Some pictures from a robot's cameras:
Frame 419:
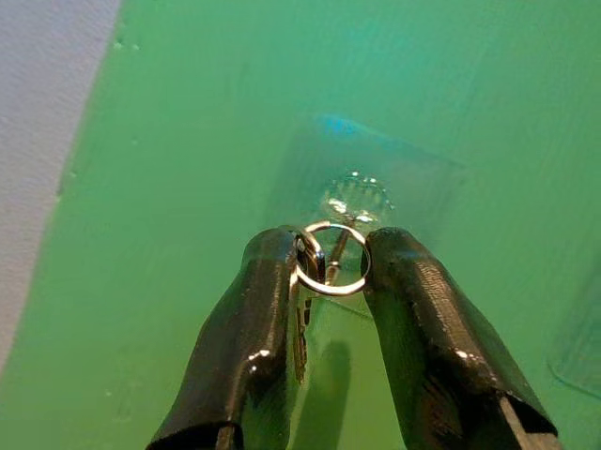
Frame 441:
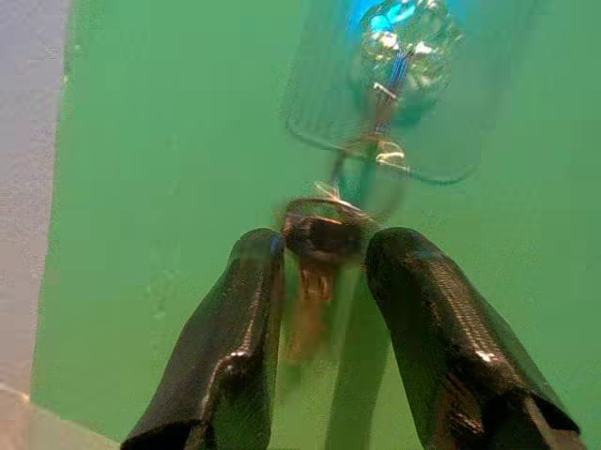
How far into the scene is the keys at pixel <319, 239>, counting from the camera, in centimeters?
The camera sees the keys at pixel <319, 239> at a depth of 11.3 cm.
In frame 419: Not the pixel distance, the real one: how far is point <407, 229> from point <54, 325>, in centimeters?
distance from point <407, 229> to point <54, 325> is roughly 11.6 cm
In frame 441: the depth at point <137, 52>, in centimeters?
In camera coordinates, point <137, 52> has a depth of 10.8 cm.
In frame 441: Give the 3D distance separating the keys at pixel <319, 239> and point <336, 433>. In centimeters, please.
The vector from the keys at pixel <319, 239> to point <336, 433> has a length of 5.9 cm.
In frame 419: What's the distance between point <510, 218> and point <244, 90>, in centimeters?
Point <510, 218> and point <244, 90> are 8.5 cm apart.
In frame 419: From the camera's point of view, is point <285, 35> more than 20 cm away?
No.
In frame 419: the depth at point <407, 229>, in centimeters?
Measured from the camera, point <407, 229> is 11.1 cm away.
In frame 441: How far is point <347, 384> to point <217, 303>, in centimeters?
The Euclidean distance from point <347, 384> to point <217, 303> measures 6.1 cm.
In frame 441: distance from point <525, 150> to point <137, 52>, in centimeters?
Point <525, 150> and point <137, 52> are 10.9 cm apart.
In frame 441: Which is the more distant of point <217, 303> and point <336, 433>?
Between point <217, 303> and point <336, 433>, the object deeper in the scene is point <336, 433>.
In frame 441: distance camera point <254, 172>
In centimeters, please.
Seen from the camera, point <254, 172> lies at a depth of 10.8 cm.
